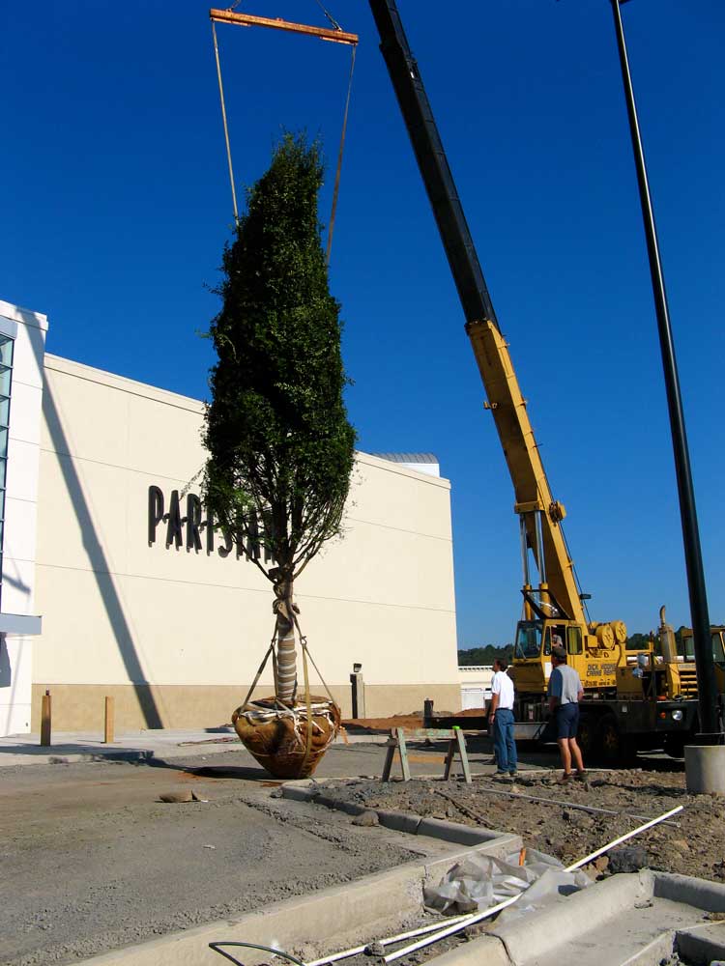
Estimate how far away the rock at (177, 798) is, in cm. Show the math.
Edges: (159, 799), (194, 796)
Physical span ≈ 37.4 cm
Span in pixels = √((194 - 159)² + (799 - 796)²) = 35 px
Focal length ≈ 910 px
Distance from the camera = focal length · physical span / span in pixels = 910 · 37.4 / 35 = 972.4 cm
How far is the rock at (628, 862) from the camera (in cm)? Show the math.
Edges: (607, 862), (649, 859)
Physical span ≈ 29.0 cm
Span in pixels = √((649 - 607)² + (862 - 859)²) = 42 px
Distance from the camera = focal length · physical span / span in pixels = 910 · 29.0 / 42 = 628.3 cm
